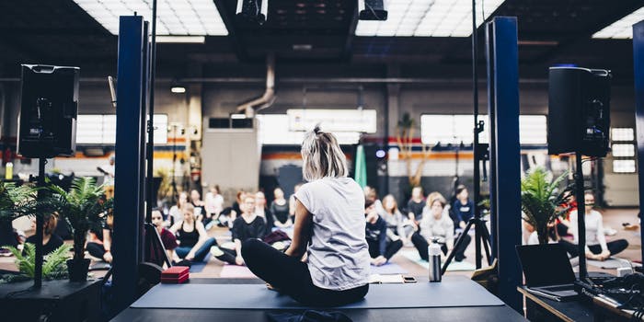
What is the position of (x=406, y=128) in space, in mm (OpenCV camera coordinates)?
(2366, -918, 11180)

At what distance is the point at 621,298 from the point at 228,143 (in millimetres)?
9241

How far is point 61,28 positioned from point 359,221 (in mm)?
9152

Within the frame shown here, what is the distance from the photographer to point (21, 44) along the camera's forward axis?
9.54 m

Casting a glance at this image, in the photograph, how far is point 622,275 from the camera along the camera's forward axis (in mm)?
2453

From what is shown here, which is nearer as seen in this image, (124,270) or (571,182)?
(124,270)

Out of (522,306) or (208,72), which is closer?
(522,306)

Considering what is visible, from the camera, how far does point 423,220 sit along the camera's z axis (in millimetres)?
6305

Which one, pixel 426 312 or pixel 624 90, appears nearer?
pixel 426 312

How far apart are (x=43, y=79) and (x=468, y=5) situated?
260 inches

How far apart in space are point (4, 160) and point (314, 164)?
11824mm

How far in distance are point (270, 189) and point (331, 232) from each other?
9.25 m

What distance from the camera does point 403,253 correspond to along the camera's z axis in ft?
20.9

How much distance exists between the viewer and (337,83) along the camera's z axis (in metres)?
11.3

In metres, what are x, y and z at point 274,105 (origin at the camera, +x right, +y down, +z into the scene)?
(-1.35, -1.59, 11.37)

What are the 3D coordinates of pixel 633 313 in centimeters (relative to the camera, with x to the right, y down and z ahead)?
(137, 67, 175)

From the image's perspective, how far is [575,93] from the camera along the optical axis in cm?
248

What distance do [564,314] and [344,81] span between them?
8.69m

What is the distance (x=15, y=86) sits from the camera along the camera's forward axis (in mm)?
11062

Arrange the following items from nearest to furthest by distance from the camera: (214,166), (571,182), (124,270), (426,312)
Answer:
(426,312) → (124,270) → (571,182) → (214,166)

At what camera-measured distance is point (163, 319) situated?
2.08 meters

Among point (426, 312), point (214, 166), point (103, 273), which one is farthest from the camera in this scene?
point (214, 166)

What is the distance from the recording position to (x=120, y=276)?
287 cm
